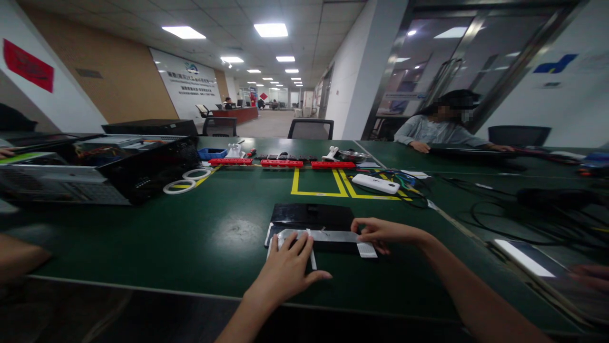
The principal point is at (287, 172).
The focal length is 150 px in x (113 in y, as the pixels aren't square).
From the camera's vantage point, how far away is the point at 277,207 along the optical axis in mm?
447

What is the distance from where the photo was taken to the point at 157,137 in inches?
27.31

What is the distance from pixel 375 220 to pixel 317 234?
0.440ft

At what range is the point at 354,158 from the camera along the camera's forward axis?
0.759 m

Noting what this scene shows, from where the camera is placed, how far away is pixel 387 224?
30.9 centimetres

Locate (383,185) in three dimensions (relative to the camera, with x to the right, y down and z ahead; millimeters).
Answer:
(336, 62, 536)

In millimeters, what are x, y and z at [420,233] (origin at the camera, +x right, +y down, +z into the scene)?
(238, 147, 276)

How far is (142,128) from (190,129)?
37.1cm

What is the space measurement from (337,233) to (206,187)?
468 millimetres

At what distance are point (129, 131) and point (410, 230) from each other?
143.2 cm

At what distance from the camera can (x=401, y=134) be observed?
122.8cm

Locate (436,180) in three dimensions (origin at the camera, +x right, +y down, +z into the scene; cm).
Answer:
(58.9, 4.3, 60.6)

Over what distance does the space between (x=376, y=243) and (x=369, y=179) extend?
31.8 cm

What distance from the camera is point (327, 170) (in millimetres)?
698

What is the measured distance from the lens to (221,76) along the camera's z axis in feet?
21.500

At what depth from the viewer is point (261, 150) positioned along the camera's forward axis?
12.167 feet

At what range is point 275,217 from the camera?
40.8 cm
